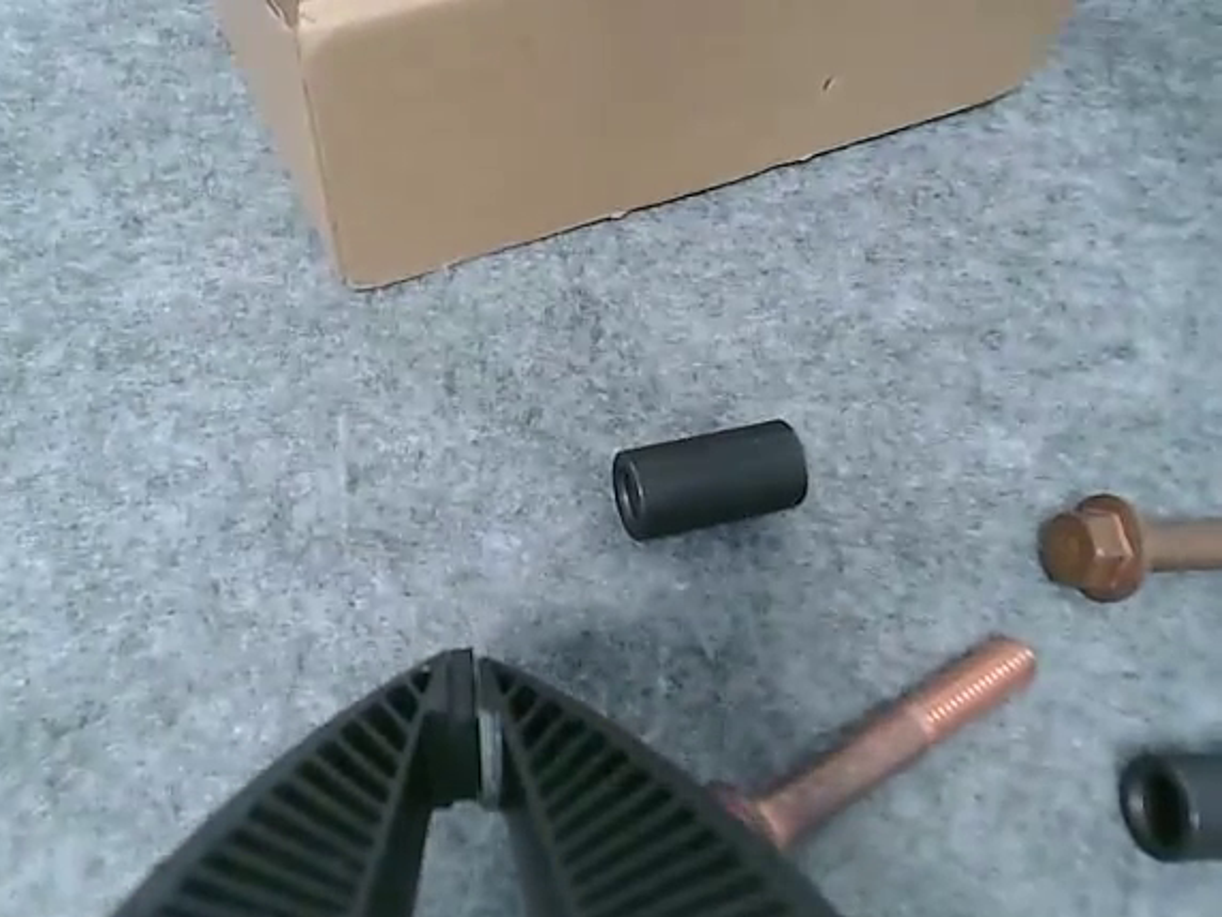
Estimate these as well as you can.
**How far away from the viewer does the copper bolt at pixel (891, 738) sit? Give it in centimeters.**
Approximately 16.7 cm.

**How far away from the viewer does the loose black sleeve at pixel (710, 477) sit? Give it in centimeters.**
Approximately 18.2 cm.

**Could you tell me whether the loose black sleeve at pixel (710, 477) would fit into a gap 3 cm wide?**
Yes.

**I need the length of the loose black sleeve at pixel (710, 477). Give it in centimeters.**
Approximately 3.7 cm.

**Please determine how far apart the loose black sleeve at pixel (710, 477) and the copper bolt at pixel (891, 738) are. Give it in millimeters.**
Approximately 56 mm.

